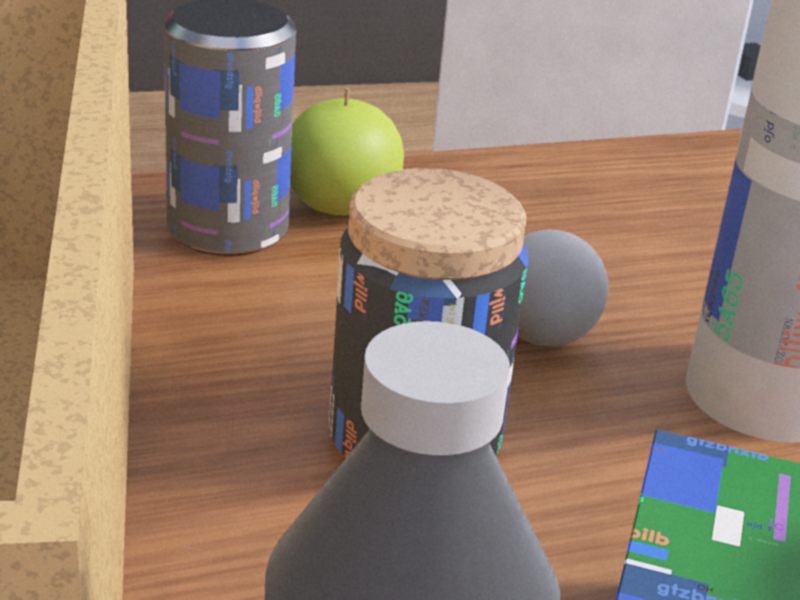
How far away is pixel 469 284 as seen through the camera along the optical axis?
1.688 ft

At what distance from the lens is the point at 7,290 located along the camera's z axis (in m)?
0.666

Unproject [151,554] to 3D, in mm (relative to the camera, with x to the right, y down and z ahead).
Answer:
(-95, 98, 517)

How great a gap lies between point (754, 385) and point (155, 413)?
266 mm

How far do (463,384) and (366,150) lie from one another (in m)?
0.468

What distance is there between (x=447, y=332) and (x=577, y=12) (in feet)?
5.144

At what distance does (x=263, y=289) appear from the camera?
0.691 metres

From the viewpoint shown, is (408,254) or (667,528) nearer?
(667,528)

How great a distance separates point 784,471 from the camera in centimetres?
46.9

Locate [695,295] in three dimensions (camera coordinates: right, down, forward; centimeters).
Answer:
(15.8, -0.2, 72.0)

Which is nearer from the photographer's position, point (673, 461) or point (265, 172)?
point (673, 461)

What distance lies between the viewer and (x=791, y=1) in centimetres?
53.7

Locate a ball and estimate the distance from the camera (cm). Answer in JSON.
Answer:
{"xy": [561, 289], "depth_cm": 63.0}

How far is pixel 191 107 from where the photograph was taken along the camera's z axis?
0.673 metres

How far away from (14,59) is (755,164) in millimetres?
333

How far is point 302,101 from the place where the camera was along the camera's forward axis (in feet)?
10.667

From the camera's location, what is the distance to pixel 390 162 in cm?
74.0

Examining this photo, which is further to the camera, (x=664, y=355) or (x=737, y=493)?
(x=664, y=355)
